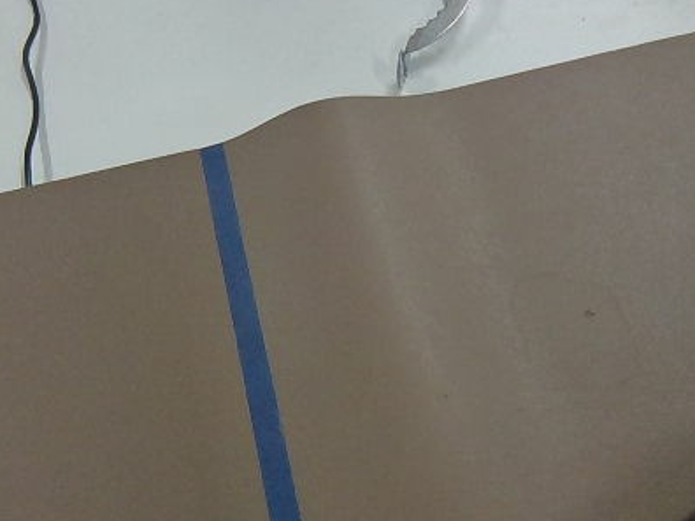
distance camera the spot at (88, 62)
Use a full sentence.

The depth at the spot at (88, 62) is 20.6 inches.

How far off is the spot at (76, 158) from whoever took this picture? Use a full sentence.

The spot at (76, 158) sits 19.0 inches from the camera.

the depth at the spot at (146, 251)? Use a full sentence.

From the lens, the spot at (146, 251) is about 12.6 inches away.

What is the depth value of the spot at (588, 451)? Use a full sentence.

The estimated depth of the spot at (588, 451) from the camera is 10.5 inches.

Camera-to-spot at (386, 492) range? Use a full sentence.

From the viewpoint of this photo, the spot at (386, 492) is 10.4 inches away.

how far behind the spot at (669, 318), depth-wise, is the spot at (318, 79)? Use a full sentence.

Compared with the spot at (669, 318), the spot at (318, 79) is farther from the lens by 8.4 inches.

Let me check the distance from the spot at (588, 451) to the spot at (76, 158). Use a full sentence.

A string stretched from the spot at (588, 451) to the spot at (76, 158) would measure 13.6 inches.

